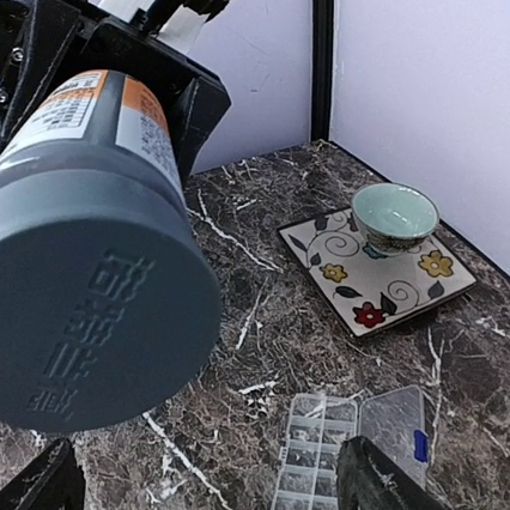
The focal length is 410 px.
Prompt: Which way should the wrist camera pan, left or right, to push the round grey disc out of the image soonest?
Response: Right.

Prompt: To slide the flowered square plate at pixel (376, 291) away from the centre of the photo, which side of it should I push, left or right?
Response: Left.

